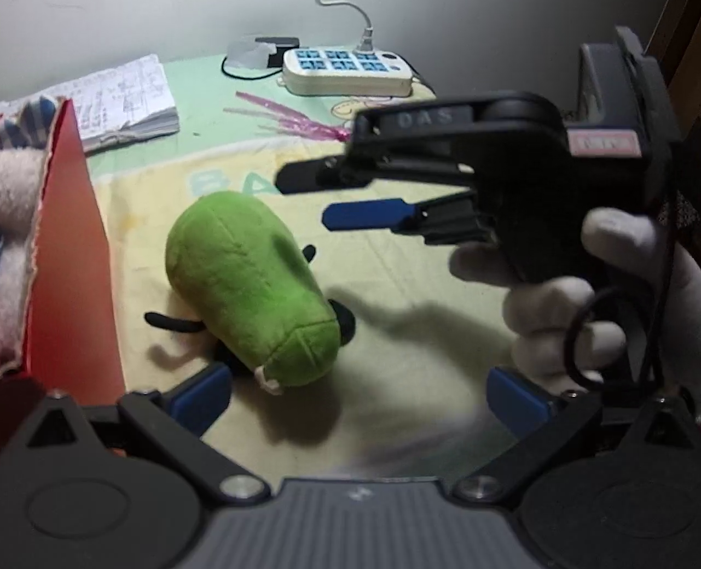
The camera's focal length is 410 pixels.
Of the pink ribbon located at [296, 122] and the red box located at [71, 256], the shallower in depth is the red box.
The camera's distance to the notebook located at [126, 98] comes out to 39.7 cm.
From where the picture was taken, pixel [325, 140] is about 41.4 cm away.
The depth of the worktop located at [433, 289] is 30.6 cm.
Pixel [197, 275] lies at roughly 21.3 cm from the camera.
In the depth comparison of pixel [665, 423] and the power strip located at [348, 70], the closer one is pixel [665, 423].
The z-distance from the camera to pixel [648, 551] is 3.6 cm.
